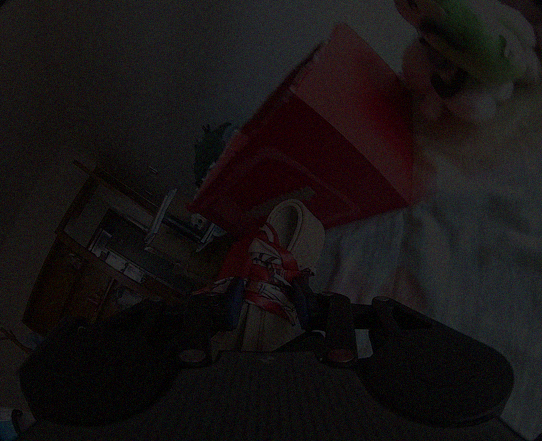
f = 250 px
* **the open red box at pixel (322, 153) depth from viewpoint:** 18.0 centimeters.
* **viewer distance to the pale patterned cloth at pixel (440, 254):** 13.8 centimeters.
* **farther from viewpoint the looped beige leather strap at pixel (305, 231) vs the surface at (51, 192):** The surface at (51, 192).
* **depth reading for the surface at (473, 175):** 13.8 centimeters.
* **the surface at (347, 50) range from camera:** 20.1 centimeters.
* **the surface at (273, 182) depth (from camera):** 23.7 centimeters.
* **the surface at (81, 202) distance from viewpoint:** 224.2 centimeters.
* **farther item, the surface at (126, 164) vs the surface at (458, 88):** The surface at (126, 164).
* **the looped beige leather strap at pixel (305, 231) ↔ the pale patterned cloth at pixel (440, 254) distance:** 9.4 centimeters.
